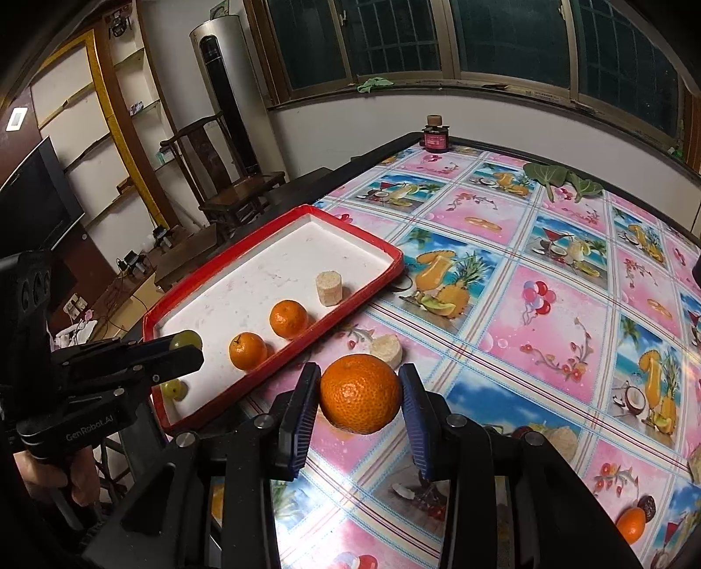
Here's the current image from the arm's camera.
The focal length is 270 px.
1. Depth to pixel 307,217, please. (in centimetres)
39.7 cm
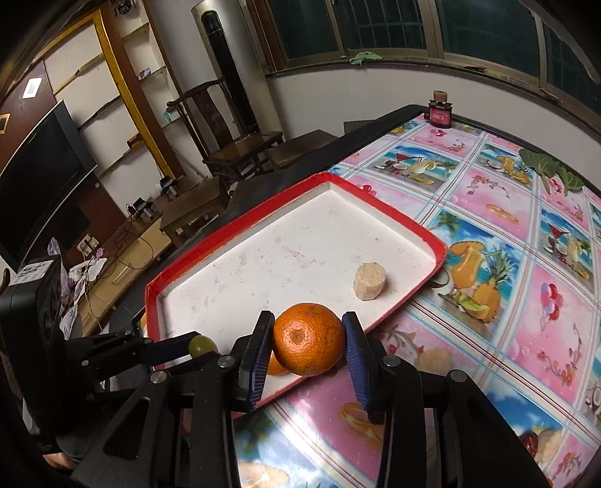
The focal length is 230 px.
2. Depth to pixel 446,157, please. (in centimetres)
33.1 cm
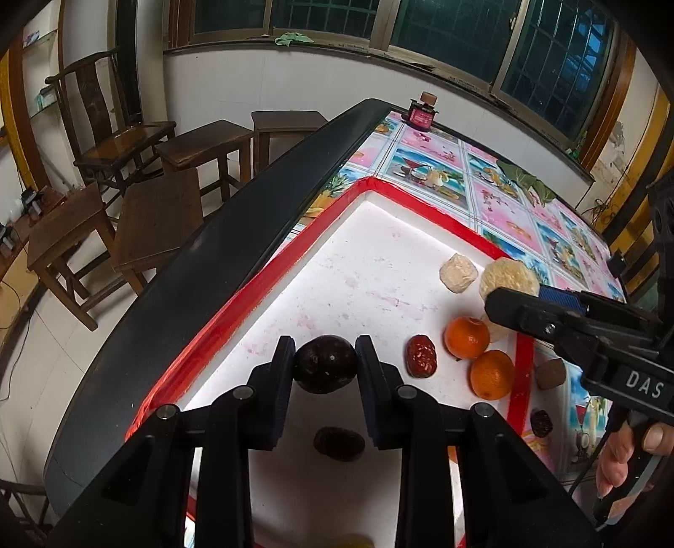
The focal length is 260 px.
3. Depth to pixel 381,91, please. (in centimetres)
101.8 cm
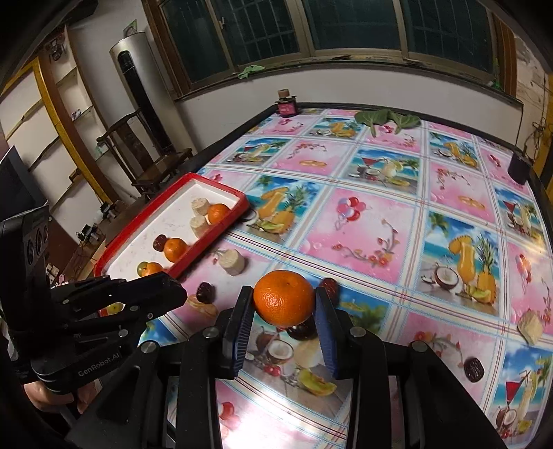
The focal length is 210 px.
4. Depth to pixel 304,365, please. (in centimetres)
17.3 cm
